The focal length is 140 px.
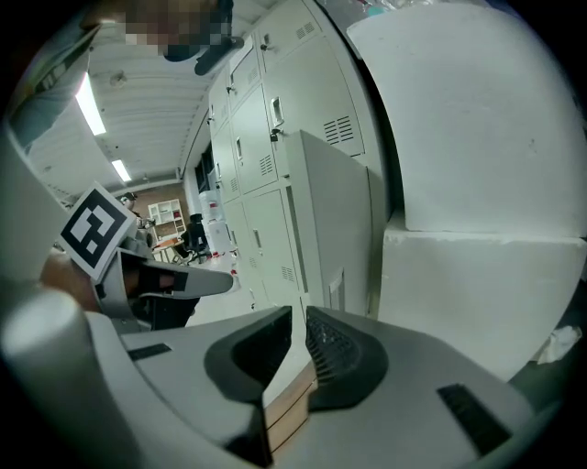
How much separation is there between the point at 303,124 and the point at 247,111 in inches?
13.39

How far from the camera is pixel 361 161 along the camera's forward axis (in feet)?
0.90

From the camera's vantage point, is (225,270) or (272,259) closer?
(272,259)

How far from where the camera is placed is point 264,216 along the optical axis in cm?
57.3

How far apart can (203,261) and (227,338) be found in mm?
3739

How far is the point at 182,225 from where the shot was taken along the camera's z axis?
3.54m

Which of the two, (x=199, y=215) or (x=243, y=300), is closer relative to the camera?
(x=243, y=300)

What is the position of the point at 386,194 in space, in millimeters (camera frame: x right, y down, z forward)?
(206, -95, 279)

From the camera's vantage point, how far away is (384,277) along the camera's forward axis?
258mm

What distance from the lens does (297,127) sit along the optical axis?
1.121 ft

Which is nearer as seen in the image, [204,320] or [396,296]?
[396,296]

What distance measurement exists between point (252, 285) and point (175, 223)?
422.7 centimetres

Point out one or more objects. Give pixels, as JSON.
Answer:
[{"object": "large white block", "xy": [476, 182]}]

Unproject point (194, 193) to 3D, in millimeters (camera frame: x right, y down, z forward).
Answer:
(-2805, -1159, 3217)

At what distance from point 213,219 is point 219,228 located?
171 millimetres

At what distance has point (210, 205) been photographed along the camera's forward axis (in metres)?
1.75

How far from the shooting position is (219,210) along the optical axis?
186.0 centimetres

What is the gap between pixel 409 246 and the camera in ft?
0.70
